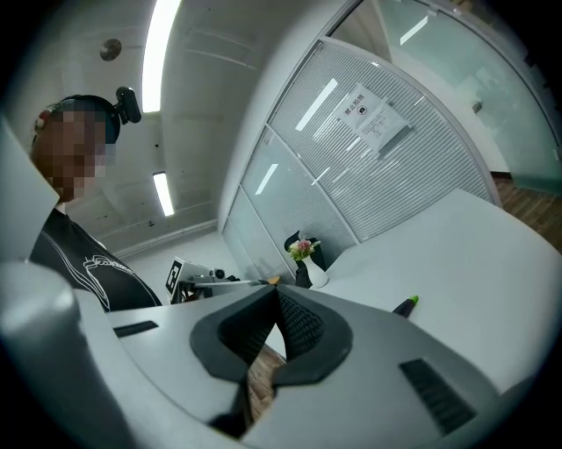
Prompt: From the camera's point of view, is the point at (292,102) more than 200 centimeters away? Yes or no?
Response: no

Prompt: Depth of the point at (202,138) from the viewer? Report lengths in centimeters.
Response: Roughly 228.0 centimeters.

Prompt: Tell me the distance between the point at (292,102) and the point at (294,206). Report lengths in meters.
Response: Around 1.175 meters.

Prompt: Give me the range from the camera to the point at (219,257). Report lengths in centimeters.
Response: 370.6 centimeters from the camera.

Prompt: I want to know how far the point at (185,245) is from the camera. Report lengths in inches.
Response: I'd say 136.3 inches.

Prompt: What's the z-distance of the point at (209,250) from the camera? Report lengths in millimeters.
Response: 3682 millimeters, roughly.

